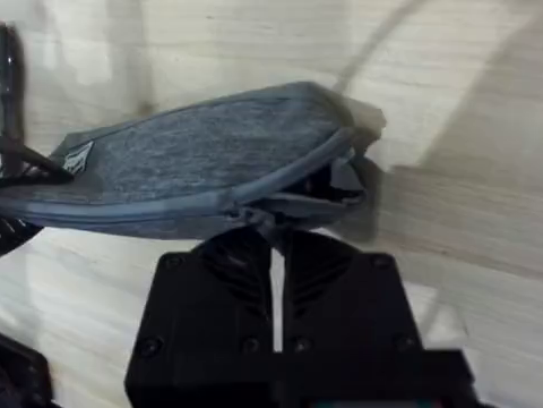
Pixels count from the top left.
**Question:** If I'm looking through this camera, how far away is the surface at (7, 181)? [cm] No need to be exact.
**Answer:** The camera is 24 centimeters from the surface at (7, 181).

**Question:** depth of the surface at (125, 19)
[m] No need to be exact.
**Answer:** Looks like 0.27 meters.

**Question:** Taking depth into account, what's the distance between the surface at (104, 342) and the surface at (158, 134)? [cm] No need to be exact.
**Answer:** Roughly 27 centimeters.

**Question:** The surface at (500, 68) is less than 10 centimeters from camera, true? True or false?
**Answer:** False

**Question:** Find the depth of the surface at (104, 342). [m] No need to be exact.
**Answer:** Looks like 0.41 meters.

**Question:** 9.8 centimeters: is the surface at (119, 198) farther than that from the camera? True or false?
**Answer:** True

